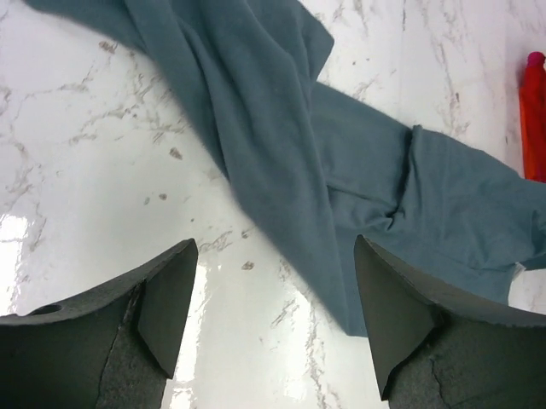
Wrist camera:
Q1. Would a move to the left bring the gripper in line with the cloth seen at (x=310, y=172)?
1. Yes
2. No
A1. 2. No

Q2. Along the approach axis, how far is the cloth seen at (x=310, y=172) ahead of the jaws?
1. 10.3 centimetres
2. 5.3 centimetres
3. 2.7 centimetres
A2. 1. 10.3 centimetres

